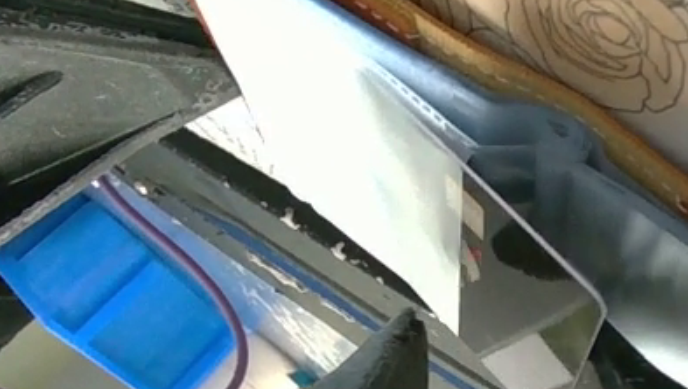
Say the depth of the spot at pixel (37, 74). In inches, please. Use a full sentence.
In camera coordinates, the spot at pixel (37, 74) has a depth of 6.7 inches.
I'd like to know the distance between the spot at pixel (261, 27) and the spot at pixel (209, 358). In inches, please. Use a full sentence.
The Euclidean distance from the spot at pixel (261, 27) to the spot at pixel (209, 358) measures 30.5 inches.
What's the 3D distance the spot at pixel (344, 0) to the spot at pixel (449, 51)? In inches, please. Use a full sentence.
The distance from the spot at pixel (344, 0) to the spot at pixel (449, 51) is 0.7 inches.
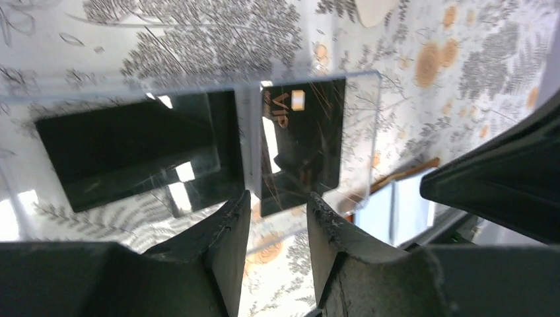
Say the depth of the spot at pixel (69, 179). In inches, please. Use a full sentence.
In camera coordinates, the spot at pixel (69, 179) has a depth of 5.9 inches.
I'd like to know the distance between the spot at pixel (406, 103) and the spot at pixel (202, 291). In inches, please. Use a full sentence.
The Euclidean distance from the spot at pixel (406, 103) to the spot at pixel (202, 291) measures 11.7 inches.
What's the 3D distance the spot at pixel (10, 166) to the spot at pixel (69, 179)? In inches, please. Use a full sentence.
The distance from the spot at pixel (10, 166) to the spot at pixel (69, 179) is 0.9 inches.
